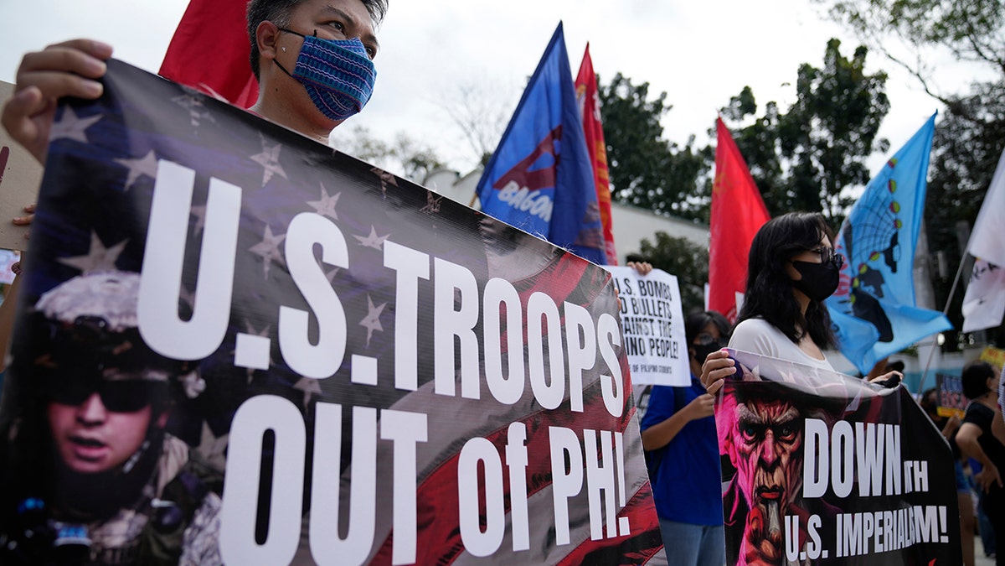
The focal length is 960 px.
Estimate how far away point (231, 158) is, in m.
1.595
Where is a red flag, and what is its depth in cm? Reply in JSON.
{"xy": [596, 146], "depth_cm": 440.2}
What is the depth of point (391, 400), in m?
1.661
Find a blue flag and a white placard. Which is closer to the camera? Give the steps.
Blue flag: pixel (883, 262), depth ≈ 463.7 cm
White placard: pixel (652, 326), depth ≈ 342.1 cm
Compare the depths: 342.1 < 463.7
Closer to the camera: white placard
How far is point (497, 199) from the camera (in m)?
3.967
